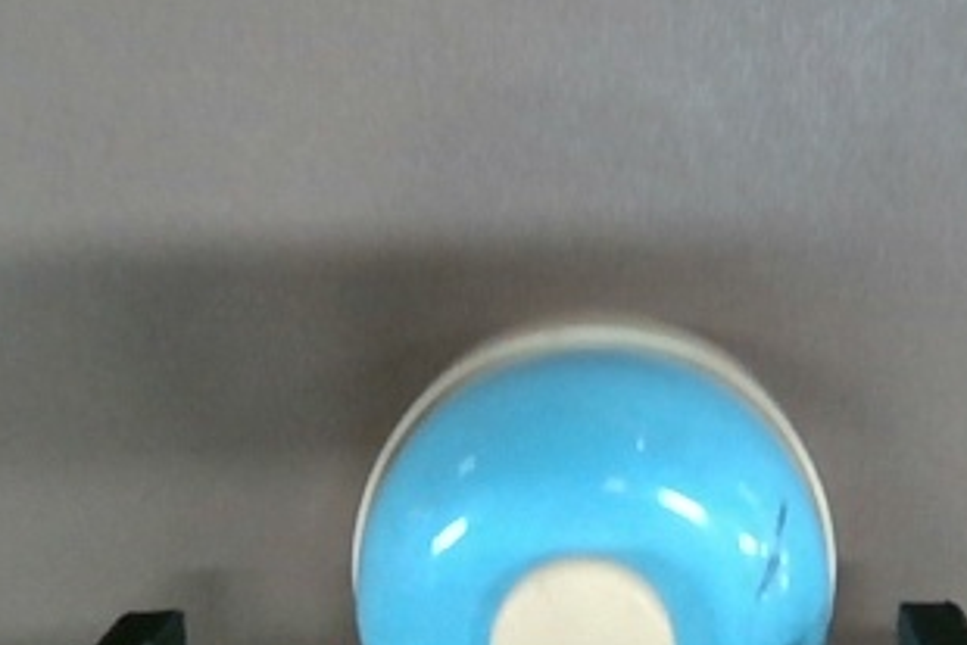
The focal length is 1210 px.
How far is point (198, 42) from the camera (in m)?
0.168
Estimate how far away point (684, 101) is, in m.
0.169
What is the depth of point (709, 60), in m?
0.169
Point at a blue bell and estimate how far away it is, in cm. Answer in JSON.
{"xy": [587, 581], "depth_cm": 13.3}
